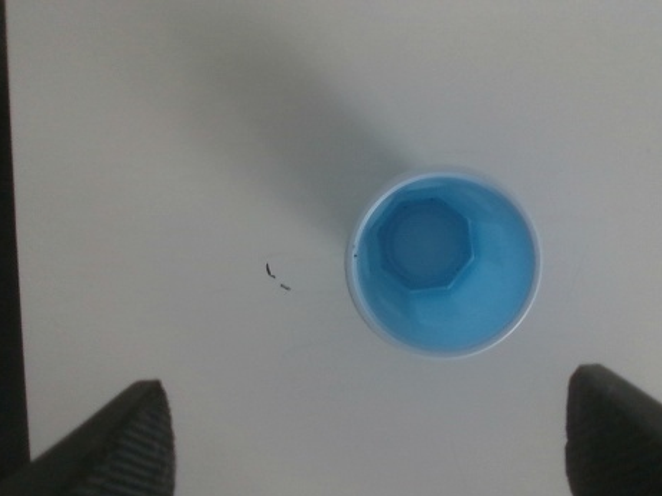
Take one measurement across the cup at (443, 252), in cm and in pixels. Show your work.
Actual size: about 7.4 cm
Endpoints: (443, 169), (443, 356)
Apparent size = 356 - 169 = 187 px
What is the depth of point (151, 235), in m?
0.315
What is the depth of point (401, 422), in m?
0.319
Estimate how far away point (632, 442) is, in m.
0.095
